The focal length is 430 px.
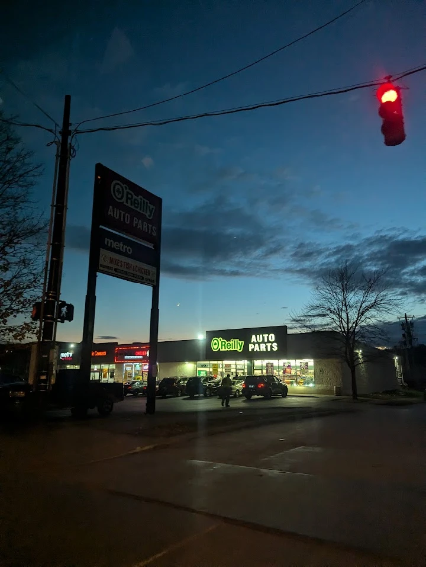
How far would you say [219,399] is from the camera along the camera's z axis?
3178 cm

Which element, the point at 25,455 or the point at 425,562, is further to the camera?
the point at 25,455

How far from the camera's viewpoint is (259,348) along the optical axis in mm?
39469

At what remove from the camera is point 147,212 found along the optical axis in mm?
19391

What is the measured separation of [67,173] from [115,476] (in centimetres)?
960

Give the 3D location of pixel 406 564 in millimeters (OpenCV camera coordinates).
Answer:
(1837, 2667, 4090)

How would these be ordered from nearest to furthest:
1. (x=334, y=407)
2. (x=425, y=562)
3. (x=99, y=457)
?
(x=425, y=562), (x=99, y=457), (x=334, y=407)

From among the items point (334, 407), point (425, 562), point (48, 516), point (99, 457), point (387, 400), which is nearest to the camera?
point (425, 562)

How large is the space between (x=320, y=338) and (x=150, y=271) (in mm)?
21642

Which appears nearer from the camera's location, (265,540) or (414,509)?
(265,540)

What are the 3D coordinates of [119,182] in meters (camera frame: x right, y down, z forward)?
(-3.95, -4.26, 18.22)

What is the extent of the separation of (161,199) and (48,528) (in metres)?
16.7

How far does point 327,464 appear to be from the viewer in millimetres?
8477

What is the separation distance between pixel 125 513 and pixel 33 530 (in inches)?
44.5

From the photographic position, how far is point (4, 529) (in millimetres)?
4988

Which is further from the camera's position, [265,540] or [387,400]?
[387,400]

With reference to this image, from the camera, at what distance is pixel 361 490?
662cm

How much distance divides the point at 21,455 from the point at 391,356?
40.2 metres

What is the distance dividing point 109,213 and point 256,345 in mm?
25024

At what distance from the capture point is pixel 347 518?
5.30 metres

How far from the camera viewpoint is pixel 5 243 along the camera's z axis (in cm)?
1112

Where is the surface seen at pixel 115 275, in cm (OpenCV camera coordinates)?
(-400, -34, 1756)

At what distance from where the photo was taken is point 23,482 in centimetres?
719
